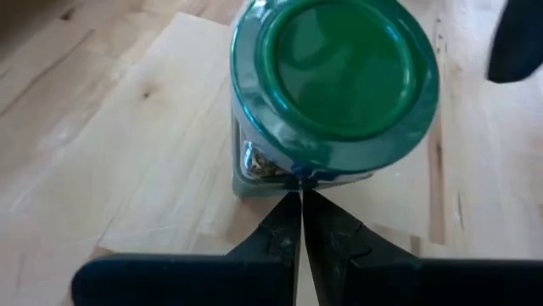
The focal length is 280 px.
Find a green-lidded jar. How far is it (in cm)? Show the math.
Position in the image: (334, 67)
Opposite edges: (232, 98), (437, 93)
Apparent size = √((437 − 232)² + (98 − 93)²) = 205 px
Physical size ≈ 4.3 cm
Depth = focal length × physical size / apparent size = 280 × 4.3 / 205 = 5.9 cm
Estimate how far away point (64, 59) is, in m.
0.183
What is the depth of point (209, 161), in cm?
15.9
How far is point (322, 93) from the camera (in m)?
0.055
